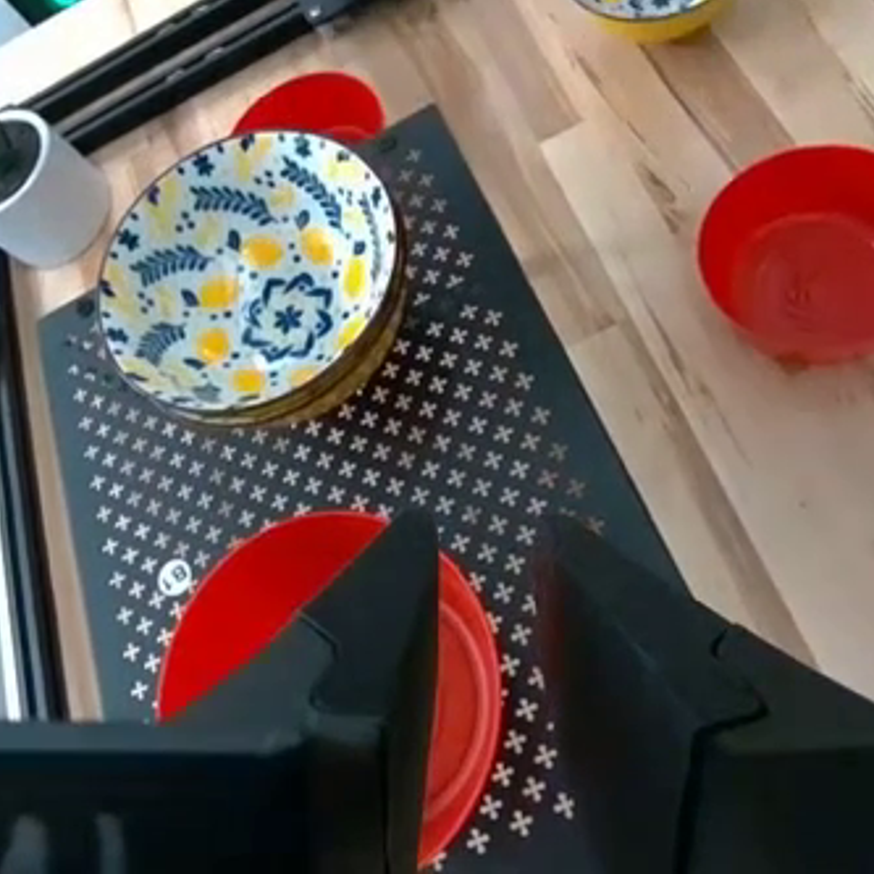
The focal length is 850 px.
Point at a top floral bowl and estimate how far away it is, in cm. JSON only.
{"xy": [250, 261], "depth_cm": 35.6}
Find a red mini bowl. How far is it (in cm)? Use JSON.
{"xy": [828, 229], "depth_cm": 47.8}
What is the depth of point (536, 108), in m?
0.576
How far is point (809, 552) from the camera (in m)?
0.424
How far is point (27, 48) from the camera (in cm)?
76.1
